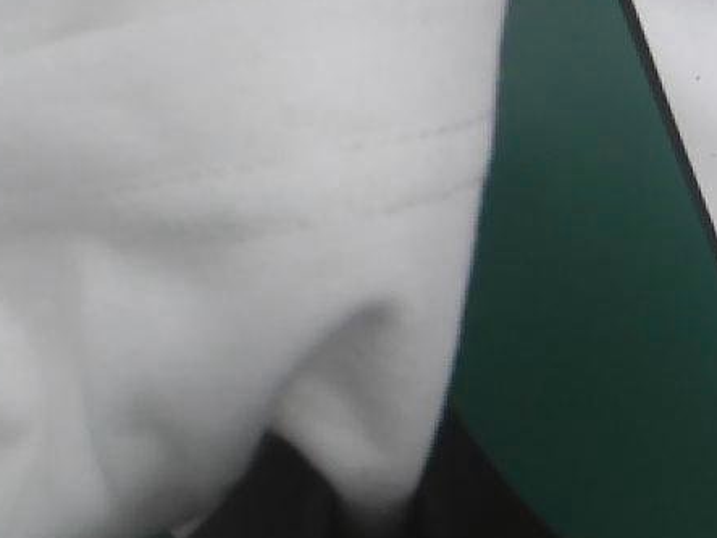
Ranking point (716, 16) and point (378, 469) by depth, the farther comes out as point (716, 16).
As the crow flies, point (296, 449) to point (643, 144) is 11.6 cm.
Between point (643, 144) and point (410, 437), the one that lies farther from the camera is point (643, 144).
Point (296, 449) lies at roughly 9.6 cm from the camera.
